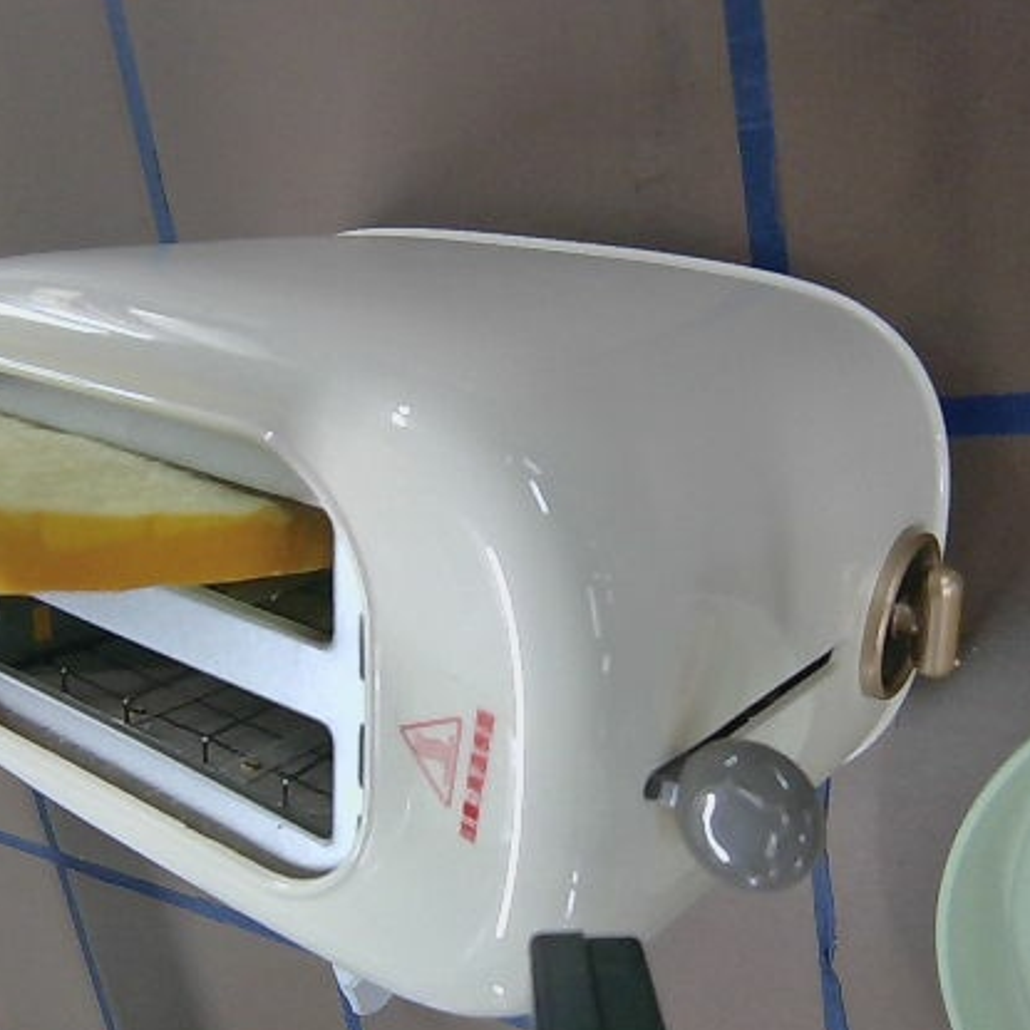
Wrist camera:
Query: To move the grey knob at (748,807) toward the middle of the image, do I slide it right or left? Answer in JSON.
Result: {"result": "left"}
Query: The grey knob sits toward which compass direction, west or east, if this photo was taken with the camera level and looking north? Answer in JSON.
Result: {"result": "east"}
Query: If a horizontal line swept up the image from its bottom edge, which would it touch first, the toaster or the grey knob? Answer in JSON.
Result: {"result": "the grey knob"}
